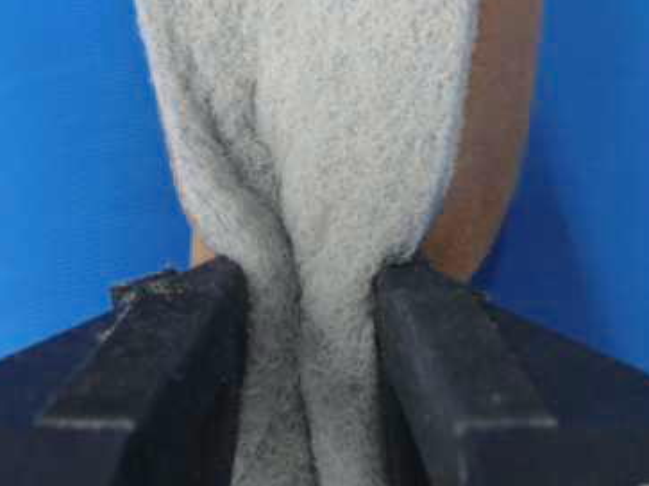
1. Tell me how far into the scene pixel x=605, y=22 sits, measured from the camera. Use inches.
7.0in
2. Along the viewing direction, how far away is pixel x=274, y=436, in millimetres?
159mm
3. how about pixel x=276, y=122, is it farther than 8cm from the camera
yes
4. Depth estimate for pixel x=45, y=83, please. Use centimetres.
18.5cm
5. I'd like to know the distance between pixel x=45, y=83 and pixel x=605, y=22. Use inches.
3.5in
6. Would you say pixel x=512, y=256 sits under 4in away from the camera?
no
